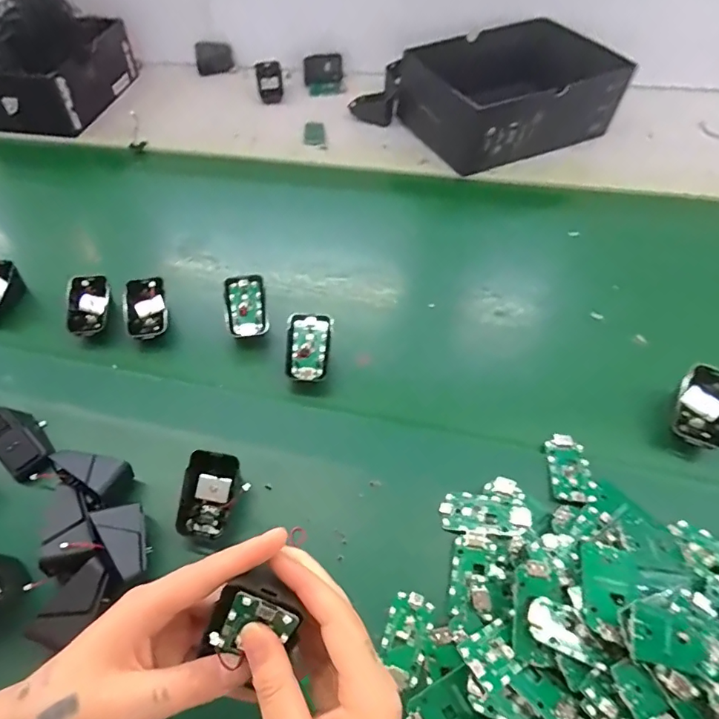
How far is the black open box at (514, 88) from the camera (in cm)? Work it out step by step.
Endpoints: (403, 124), (635, 63)
Real size ≈ 34.1 cm
Size in pixels = sqrt((635 - 403)^2 + (124 - 63)^2) = 240 px
Focal length ≈ 480 px
Distance from the camera = focal length * real size / size in pixels = 480 * 34.1 / 240 = 68.2 cm
